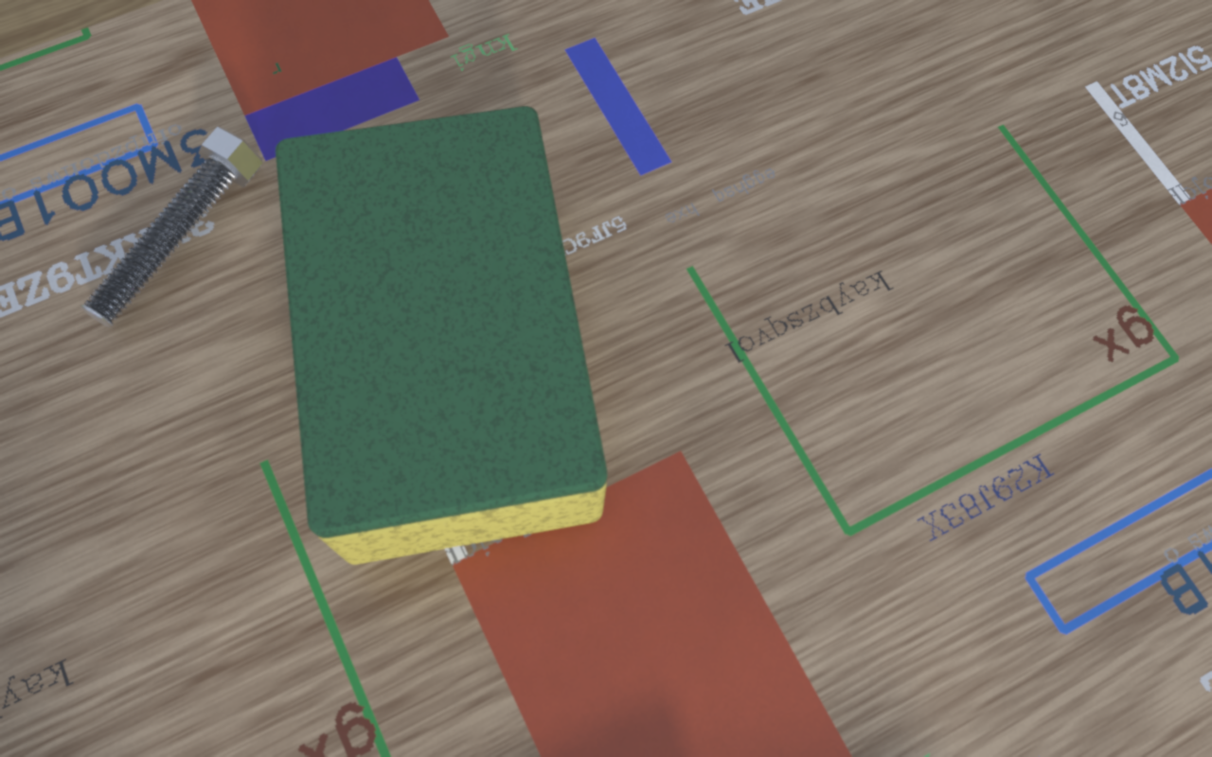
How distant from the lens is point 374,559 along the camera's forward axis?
259 mm

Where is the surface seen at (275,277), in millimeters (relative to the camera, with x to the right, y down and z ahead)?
(-96, -29, 290)

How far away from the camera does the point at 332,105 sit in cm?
31.2

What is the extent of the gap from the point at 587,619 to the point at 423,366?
3.09 inches

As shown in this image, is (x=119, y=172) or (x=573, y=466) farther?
(x=119, y=172)

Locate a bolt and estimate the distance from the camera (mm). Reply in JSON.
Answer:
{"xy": [174, 222], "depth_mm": 283}

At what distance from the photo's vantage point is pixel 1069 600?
0.27 meters

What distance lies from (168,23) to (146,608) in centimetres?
18.5

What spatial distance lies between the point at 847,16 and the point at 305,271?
198 millimetres

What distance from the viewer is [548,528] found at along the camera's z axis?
263mm

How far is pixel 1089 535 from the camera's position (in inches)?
10.70

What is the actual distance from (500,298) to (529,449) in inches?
1.55

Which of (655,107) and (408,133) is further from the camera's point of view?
(655,107)

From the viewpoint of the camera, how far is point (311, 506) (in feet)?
0.74

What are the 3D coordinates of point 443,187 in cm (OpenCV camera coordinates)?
(-4.2, -4.9, 25.6)

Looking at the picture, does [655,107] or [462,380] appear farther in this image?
[655,107]

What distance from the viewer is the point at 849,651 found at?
0.26 m

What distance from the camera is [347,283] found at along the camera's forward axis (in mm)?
246
